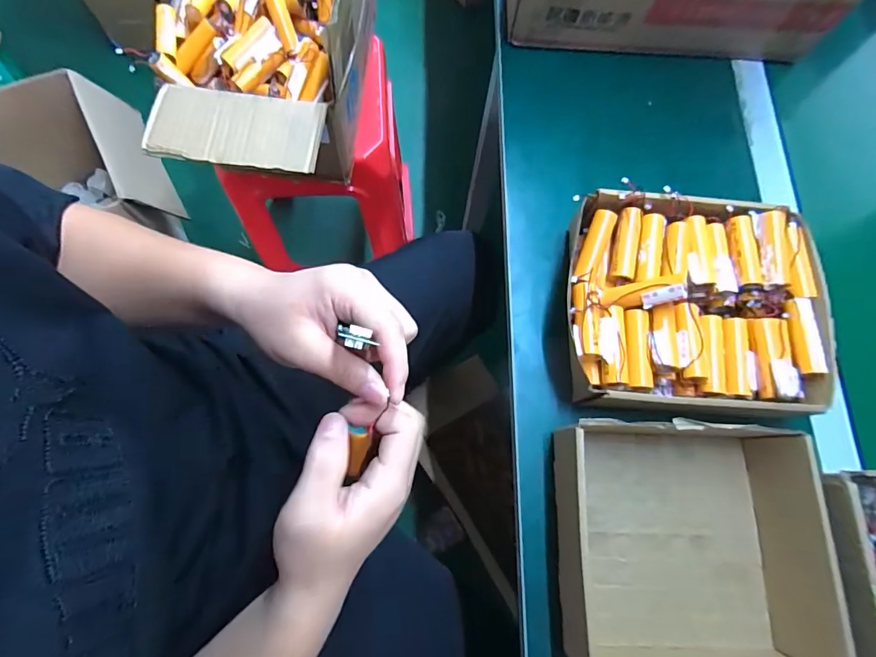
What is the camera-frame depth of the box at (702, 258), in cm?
41.5
